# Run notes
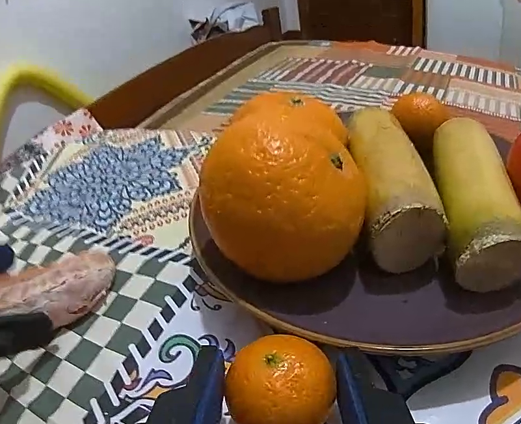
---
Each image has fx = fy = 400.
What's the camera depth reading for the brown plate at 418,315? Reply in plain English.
Somewhere near 14 cm.
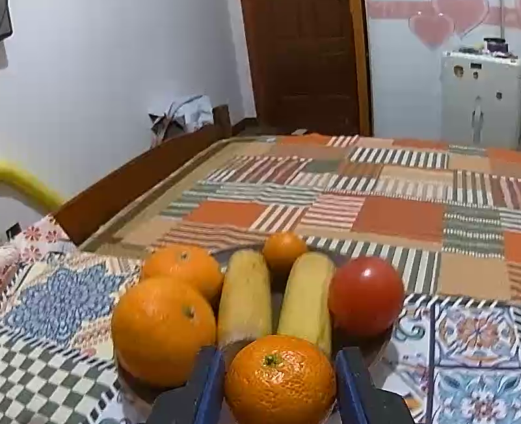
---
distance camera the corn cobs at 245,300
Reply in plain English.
The corn cobs at 245,300 sits about 26 cm away.
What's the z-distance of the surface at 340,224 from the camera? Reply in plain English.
It's 80 cm away.
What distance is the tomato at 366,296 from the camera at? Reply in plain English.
Looks like 22 cm.
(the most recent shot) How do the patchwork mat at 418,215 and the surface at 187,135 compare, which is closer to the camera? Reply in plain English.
The patchwork mat at 418,215, by the look of it.
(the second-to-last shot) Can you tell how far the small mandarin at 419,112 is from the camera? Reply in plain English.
Roughly 22 cm.
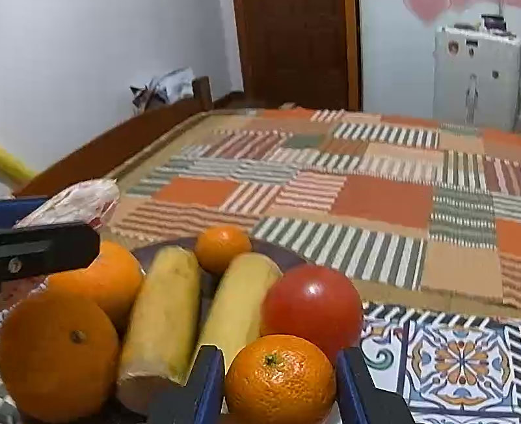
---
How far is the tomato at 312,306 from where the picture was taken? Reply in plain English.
17 cm.
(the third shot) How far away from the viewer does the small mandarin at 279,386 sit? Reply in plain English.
Roughly 10 cm.
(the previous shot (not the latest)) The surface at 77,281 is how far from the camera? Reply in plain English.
It's about 40 cm away.
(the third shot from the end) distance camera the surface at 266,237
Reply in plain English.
Depth: 13 cm.
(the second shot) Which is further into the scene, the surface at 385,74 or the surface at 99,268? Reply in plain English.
The farther one is the surface at 385,74.
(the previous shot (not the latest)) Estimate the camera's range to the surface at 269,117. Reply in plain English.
Looks like 298 cm.
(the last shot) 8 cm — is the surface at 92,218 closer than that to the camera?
no
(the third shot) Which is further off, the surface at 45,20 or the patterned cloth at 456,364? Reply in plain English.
The surface at 45,20 is more distant.
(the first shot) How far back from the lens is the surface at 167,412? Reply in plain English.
8 cm or so.
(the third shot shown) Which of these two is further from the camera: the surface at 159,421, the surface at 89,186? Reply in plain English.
The surface at 89,186, it's more distant.
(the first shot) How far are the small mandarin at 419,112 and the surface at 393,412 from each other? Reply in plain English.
About 19 cm apart.
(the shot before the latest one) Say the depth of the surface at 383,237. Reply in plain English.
Estimated at 74 cm.
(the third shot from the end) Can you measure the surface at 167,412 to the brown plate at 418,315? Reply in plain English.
~10 cm
